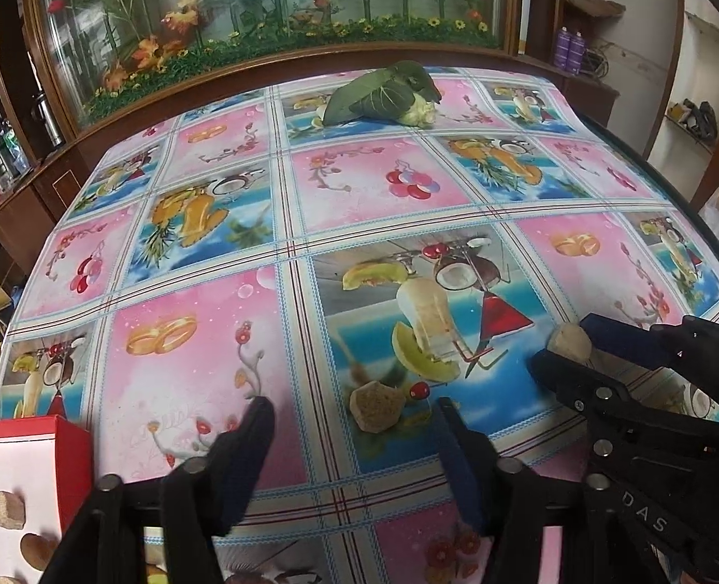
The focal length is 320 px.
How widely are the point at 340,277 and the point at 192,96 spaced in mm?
1117

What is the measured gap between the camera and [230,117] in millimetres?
348

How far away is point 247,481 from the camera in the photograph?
3.10 inches

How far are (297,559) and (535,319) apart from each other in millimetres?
168

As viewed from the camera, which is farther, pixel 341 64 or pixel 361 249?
pixel 341 64

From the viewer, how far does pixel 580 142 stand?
1.084 ft

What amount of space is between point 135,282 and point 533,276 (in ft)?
0.89

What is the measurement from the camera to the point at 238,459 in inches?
3.05

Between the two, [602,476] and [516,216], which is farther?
[516,216]

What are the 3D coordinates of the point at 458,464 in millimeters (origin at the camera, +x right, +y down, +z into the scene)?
(30, 50, 82)

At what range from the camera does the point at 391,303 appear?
170mm

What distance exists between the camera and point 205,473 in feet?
0.22

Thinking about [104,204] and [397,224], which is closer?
[397,224]

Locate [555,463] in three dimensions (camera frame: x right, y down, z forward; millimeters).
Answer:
(91, 76, 111)

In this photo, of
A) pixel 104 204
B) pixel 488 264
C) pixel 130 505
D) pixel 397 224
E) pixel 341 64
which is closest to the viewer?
pixel 130 505

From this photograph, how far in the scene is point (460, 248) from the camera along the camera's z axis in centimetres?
19.3

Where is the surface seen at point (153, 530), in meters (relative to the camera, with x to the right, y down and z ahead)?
(-0.098, 0.110, 0.095)

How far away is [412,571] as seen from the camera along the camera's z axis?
0.09 meters

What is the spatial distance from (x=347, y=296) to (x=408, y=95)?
24.5 cm

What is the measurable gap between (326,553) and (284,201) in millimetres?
227

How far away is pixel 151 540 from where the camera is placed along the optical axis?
3.58 inches

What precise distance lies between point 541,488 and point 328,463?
0.09 metres

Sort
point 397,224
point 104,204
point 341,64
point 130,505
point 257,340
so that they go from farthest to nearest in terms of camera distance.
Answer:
point 341,64 > point 104,204 > point 397,224 > point 257,340 > point 130,505
